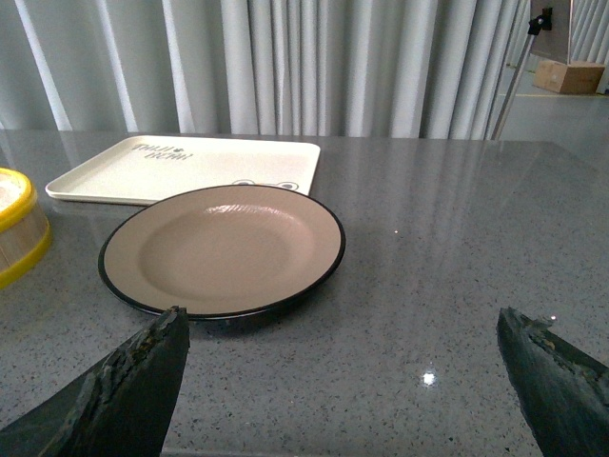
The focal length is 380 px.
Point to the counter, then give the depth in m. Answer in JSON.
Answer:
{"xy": [439, 287], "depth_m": 0.370}

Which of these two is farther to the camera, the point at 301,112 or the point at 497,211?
the point at 301,112

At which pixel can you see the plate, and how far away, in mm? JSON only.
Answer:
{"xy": [225, 250], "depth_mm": 392}

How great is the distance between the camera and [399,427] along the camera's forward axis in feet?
0.80

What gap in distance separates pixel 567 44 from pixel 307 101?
0.72 metres

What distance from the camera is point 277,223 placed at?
42.0 centimetres

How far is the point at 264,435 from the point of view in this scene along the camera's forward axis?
23.9 cm

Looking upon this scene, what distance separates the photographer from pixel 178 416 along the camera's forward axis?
0.25 meters

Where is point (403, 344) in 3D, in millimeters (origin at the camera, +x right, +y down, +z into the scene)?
(80, 90, 306)

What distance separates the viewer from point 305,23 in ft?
2.20

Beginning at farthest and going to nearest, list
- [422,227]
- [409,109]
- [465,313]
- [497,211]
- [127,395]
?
1. [409,109]
2. [497,211]
3. [422,227]
4. [465,313]
5. [127,395]

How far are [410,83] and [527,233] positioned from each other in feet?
1.35

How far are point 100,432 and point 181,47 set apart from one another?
75.3 centimetres

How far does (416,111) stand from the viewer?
766 millimetres

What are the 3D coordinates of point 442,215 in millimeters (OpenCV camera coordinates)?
(180, -23, 498)

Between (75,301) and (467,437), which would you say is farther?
(75,301)

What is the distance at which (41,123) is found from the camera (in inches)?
32.69

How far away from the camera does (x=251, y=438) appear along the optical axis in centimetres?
23.7

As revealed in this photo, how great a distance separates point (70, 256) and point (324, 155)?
0.43 m
